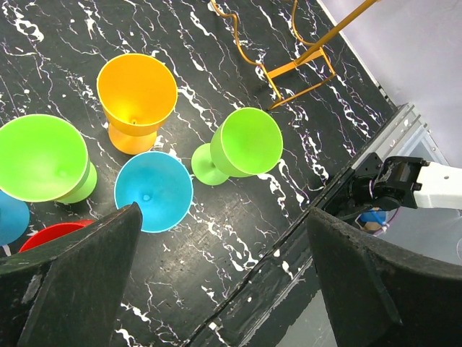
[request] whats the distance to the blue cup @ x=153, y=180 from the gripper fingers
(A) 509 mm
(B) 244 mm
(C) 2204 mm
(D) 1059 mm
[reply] (B) 244 mm
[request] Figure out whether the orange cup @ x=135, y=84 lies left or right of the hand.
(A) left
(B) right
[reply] (A) left
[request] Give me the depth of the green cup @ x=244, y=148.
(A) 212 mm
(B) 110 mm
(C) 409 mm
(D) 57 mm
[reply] (C) 409 mm
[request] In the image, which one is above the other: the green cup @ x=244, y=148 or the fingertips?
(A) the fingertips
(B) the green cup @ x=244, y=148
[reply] (B) the green cup @ x=244, y=148
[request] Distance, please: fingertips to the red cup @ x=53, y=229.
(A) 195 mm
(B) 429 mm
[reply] (A) 195 mm
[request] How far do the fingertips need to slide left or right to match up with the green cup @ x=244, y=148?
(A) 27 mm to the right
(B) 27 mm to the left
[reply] (A) 27 mm to the right
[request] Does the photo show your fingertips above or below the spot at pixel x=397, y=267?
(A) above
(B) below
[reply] (A) above
